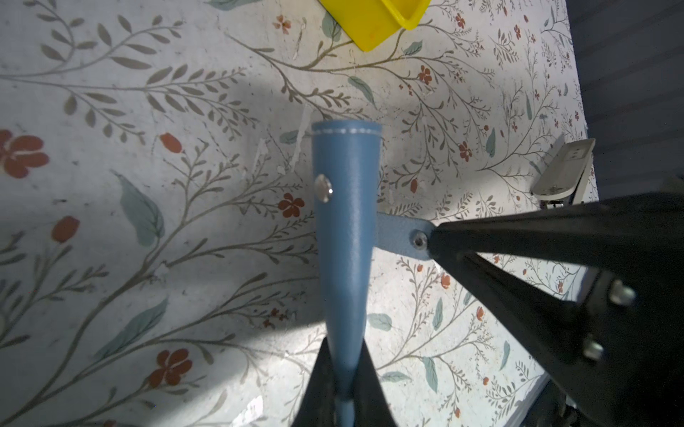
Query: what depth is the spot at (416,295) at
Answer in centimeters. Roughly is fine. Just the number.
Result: 18
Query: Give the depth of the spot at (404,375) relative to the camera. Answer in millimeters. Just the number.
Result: 170
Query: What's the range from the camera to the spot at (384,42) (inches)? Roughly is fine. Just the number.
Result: 7
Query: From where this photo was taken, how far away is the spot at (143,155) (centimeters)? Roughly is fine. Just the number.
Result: 10
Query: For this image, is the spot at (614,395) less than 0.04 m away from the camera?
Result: Nope
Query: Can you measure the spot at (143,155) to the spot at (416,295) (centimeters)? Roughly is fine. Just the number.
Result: 18
